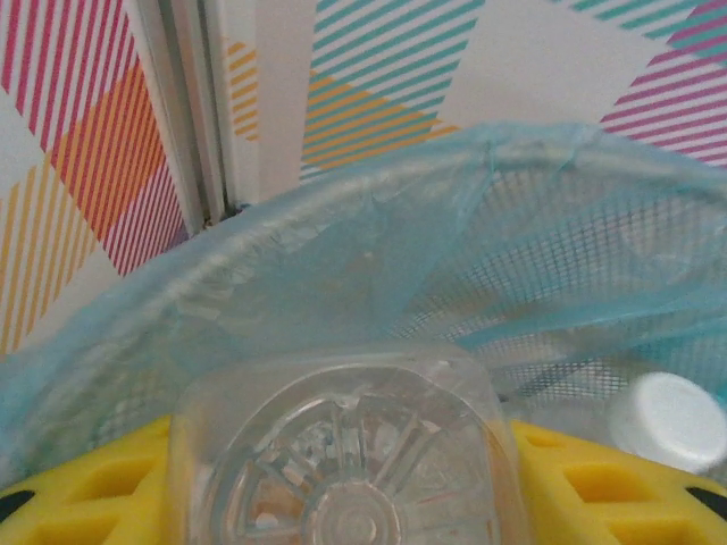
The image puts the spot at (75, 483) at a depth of 6.6cm.
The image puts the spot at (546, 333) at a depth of 17.1cm.
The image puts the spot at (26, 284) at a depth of 24.9cm.
